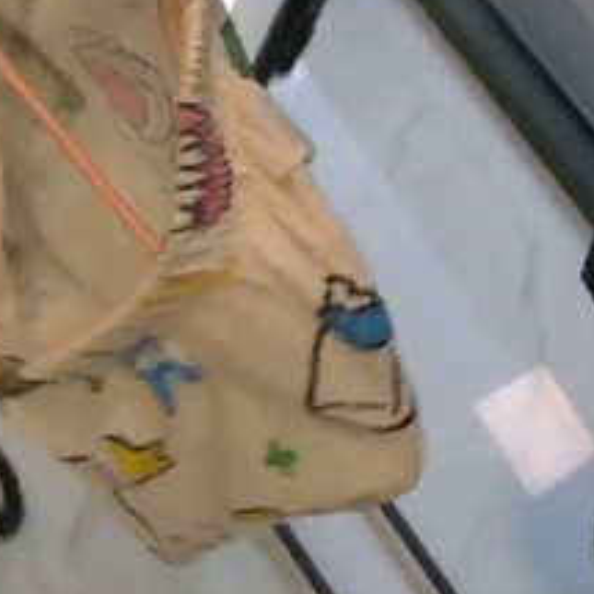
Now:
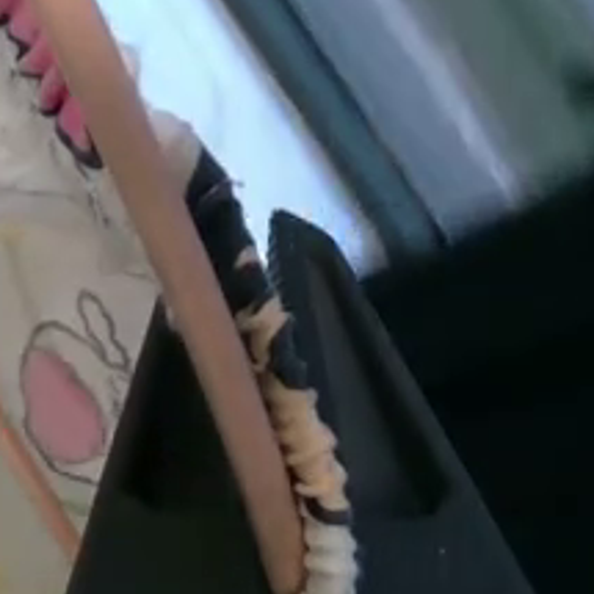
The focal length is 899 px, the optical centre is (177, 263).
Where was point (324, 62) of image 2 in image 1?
out of view
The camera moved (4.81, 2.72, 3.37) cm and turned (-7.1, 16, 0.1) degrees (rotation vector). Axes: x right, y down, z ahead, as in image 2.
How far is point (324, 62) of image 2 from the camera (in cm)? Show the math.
Same point in image 1: out of view, so can't triangulate
Depth ≈ 152.3 cm
